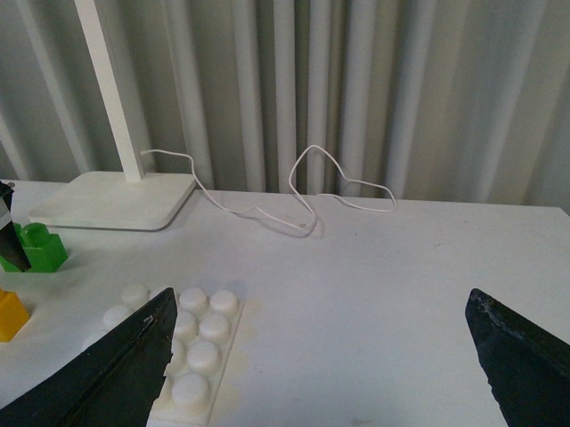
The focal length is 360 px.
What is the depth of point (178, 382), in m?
0.270
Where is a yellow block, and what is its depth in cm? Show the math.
Location: (14, 315)
Edge pixels: (14, 293), (14, 334)
Apparent span = 334 - 293 = 41 px
True span: about 4.1 cm
Depth = focal length * true span / apparent span = 360 * 4.1 / 41 = 36.0 cm
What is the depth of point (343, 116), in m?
0.539
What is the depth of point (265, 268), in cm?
42.9
